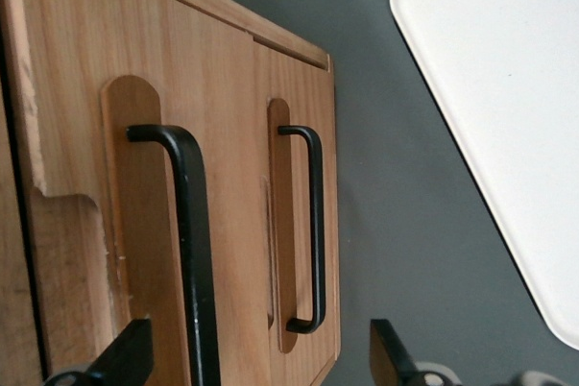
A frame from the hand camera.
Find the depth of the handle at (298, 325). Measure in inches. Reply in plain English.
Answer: Roughly 12.0 inches from the viewpoint.
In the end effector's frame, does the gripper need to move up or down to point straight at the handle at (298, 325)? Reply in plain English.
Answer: Move down.
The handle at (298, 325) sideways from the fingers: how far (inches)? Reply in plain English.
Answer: Just about 0.9 inches to the right.
